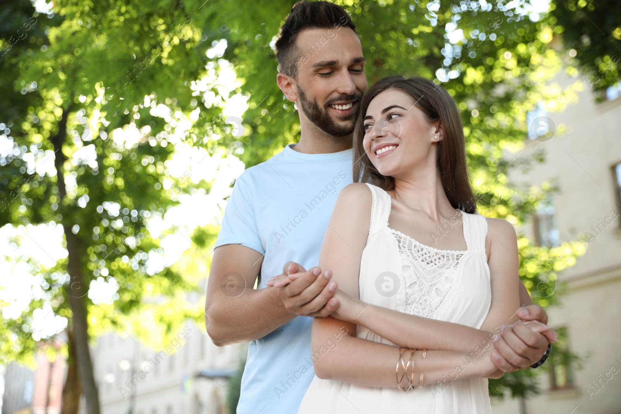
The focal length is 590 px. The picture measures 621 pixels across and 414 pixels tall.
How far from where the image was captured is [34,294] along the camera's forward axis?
15.0m

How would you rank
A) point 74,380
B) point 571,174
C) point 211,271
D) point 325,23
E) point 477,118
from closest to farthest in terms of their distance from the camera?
point 211,271 < point 325,23 < point 477,118 < point 74,380 < point 571,174

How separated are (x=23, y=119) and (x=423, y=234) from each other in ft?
34.8

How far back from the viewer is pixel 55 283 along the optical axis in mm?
14367

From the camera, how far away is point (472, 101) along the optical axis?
10.3m

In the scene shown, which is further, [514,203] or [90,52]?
[514,203]

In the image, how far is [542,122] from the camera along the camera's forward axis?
4180mm

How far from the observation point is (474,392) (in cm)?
205

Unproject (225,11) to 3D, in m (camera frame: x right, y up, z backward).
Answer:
(-0.85, 1.96, -5.96)

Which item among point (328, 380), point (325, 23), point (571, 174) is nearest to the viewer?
point (328, 380)

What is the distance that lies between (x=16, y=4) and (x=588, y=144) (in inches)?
606

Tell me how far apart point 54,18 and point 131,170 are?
2.95m

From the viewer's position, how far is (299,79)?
3.11 m

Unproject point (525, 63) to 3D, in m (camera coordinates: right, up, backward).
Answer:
(3.45, 2.30, -9.53)

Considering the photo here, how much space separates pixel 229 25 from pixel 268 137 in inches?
53.5

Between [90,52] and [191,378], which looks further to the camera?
[191,378]

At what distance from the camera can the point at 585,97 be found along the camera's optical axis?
18.0m

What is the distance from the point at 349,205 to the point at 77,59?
5.94 m

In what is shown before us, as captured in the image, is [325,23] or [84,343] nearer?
[325,23]

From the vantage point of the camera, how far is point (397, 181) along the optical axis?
2473mm

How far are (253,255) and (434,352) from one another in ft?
3.09

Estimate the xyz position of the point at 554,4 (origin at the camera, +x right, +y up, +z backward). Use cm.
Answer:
(364, 301, -885)

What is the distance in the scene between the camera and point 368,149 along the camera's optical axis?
8.00 ft
